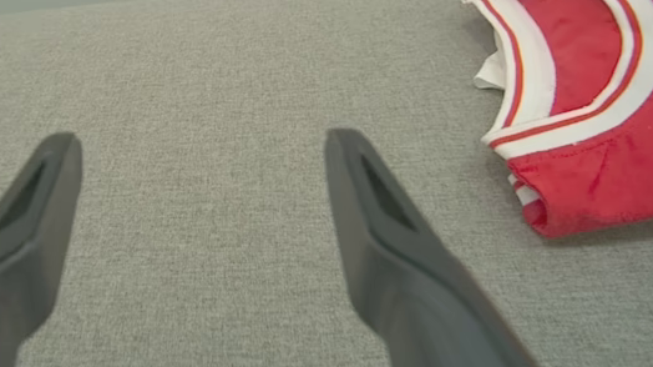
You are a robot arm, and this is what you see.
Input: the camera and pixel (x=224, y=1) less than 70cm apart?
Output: yes
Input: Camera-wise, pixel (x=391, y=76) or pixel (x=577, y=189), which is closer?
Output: pixel (x=577, y=189)
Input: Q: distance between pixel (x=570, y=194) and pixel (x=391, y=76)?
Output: 12.7cm
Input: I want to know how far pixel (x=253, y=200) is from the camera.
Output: 29.7cm
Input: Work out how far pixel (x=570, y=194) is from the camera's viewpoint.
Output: 27.1cm
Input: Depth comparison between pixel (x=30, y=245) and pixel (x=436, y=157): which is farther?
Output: pixel (x=436, y=157)
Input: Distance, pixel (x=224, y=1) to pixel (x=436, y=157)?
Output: 24.0cm
